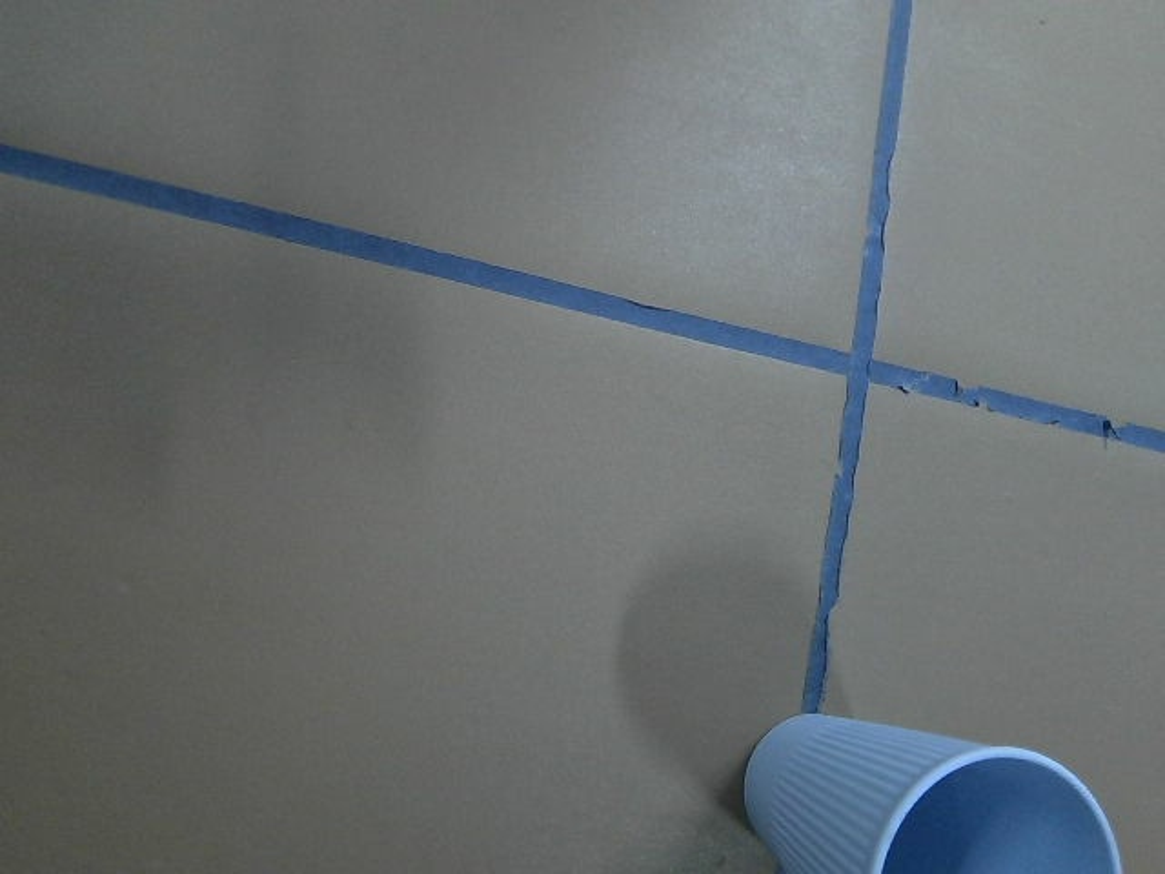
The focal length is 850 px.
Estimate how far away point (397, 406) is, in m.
0.314
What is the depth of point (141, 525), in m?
0.290
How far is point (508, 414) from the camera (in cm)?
32.4
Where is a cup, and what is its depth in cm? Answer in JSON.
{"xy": [847, 796], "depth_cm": 25.8}
